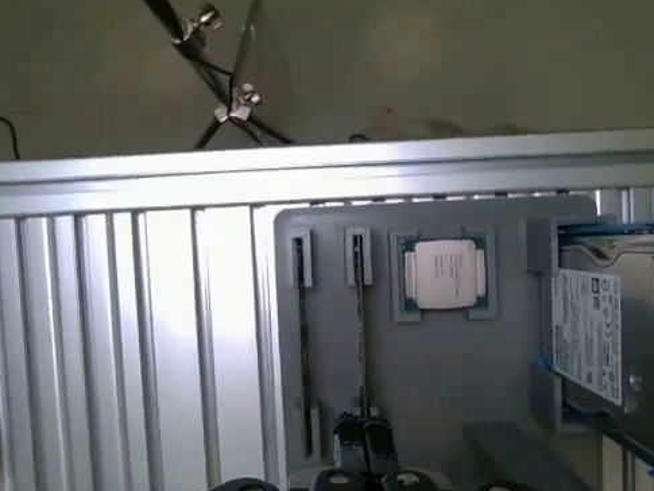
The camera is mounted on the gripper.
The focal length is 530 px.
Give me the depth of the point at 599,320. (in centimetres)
About 26.3cm.

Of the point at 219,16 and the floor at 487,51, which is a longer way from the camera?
The floor at 487,51.

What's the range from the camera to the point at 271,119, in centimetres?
About 119.9cm.

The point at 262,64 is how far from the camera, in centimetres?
About 119.9cm.

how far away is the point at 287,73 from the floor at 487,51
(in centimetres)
About 45.0cm.

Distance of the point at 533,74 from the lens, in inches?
About 48.0in.

